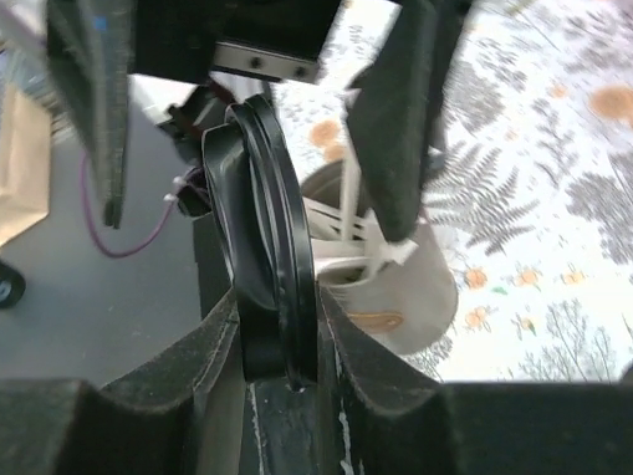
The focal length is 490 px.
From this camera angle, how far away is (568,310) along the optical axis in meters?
0.409

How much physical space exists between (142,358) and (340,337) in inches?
20.02

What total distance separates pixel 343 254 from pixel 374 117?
15.6 centimetres

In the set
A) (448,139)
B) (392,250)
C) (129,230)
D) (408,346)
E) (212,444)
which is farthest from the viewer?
(129,230)

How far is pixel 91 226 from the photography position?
2.309 ft

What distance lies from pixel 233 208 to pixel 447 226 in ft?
1.305

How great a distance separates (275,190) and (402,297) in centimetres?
24.8

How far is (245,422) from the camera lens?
0.466 m

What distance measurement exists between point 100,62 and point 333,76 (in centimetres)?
56.3

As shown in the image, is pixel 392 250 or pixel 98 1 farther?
pixel 392 250

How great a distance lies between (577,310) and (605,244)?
0.210ft

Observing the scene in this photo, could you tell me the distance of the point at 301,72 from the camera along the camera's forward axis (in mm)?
207

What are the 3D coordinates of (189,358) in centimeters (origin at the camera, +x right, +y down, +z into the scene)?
(-2.3, 2.2, 8.8)

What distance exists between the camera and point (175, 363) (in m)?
0.085

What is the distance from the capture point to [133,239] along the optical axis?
65.4 cm

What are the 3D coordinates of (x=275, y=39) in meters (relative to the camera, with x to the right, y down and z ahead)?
(-0.017, -0.081, 0.199)

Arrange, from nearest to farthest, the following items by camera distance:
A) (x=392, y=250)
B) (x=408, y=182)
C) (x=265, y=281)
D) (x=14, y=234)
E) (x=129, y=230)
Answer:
(x=265, y=281)
(x=408, y=182)
(x=392, y=250)
(x=129, y=230)
(x=14, y=234)

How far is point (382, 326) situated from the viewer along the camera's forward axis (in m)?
0.374

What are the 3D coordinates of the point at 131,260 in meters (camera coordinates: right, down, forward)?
(-0.247, 0.031, 0.636)

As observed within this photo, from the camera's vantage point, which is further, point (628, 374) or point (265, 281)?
point (628, 374)

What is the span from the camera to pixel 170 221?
0.642 metres

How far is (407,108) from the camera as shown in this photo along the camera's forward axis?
0.167 m

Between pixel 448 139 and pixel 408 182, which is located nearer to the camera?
pixel 408 182
